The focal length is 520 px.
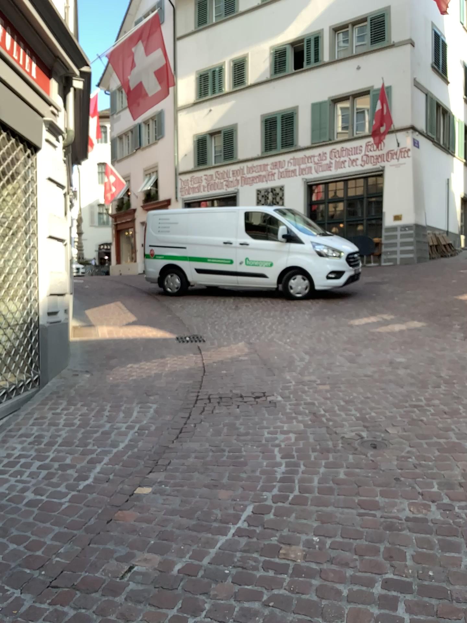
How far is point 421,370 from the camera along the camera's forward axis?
481 centimetres

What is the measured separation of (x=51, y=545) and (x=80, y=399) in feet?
6.55

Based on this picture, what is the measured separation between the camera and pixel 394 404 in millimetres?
3967

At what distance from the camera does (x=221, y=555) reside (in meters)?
2.25

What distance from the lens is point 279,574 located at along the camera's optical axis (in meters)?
2.09

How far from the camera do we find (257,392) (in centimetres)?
449

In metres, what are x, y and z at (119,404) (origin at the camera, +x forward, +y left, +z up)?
(4.24, 0.94, -0.76)

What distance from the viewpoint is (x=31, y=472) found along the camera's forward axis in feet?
10.2

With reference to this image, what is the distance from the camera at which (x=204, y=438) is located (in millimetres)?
3525

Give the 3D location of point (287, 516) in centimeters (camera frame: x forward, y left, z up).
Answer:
(251, -25, -99)

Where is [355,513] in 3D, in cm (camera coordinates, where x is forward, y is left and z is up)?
(248, -57, -97)

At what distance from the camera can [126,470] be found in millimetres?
3111

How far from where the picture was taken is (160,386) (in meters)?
4.70

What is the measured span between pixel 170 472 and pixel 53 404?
1.59 m

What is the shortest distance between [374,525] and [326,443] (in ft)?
3.15

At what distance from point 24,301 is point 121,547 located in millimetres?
2783

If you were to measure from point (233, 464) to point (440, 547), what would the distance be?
1.26 meters
